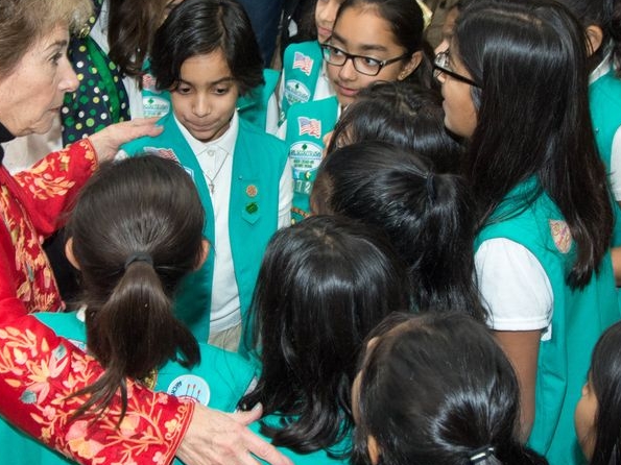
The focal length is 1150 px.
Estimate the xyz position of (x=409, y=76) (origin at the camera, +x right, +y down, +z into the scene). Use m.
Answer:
(0.21, -0.33, 2.45)

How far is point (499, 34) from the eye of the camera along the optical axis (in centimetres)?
168

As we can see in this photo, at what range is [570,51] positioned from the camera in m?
1.68

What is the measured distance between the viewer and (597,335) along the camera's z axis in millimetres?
1788

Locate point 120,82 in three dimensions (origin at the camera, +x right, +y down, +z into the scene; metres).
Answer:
(-0.41, -0.33, 2.48)

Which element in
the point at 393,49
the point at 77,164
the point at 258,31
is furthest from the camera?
the point at 258,31

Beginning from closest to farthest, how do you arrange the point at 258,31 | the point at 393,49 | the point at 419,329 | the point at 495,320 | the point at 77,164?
the point at 419,329
the point at 495,320
the point at 77,164
the point at 393,49
the point at 258,31

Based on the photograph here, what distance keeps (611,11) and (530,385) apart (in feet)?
2.94

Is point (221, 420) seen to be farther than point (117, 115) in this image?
No

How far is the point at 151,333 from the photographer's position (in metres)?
1.34

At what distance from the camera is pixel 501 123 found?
5.55ft

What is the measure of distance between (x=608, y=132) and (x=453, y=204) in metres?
0.44

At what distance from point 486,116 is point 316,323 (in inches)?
19.7

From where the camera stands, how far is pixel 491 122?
5.57ft

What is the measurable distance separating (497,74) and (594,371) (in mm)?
494

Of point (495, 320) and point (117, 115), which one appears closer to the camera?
point (495, 320)

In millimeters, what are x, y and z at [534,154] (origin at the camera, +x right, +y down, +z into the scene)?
(330, -114, 1694)

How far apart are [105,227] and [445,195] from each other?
52cm

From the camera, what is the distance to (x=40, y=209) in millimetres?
1876

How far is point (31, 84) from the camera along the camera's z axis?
156 centimetres

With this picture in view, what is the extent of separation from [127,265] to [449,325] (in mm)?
400

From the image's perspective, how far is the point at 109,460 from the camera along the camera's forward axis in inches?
53.6

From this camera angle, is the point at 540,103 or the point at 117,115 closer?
the point at 540,103
